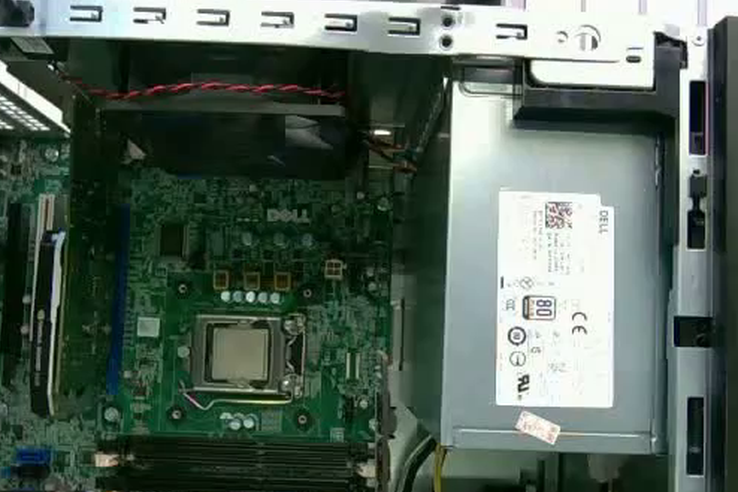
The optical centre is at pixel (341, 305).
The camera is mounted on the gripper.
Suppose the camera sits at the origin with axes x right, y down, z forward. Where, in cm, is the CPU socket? -5.7, 2.9, 34.8
